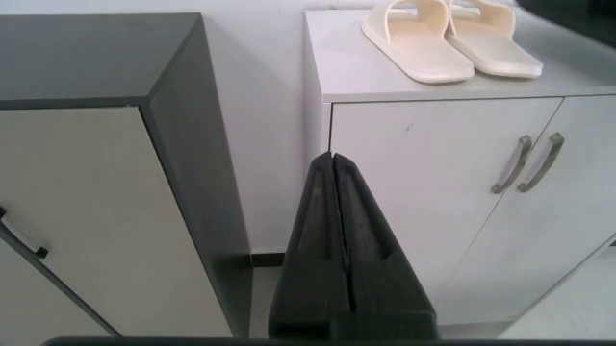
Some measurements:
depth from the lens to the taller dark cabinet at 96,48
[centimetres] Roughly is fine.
~35 cm
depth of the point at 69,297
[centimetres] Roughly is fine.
~50 cm
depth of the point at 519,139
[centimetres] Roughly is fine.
~33 cm
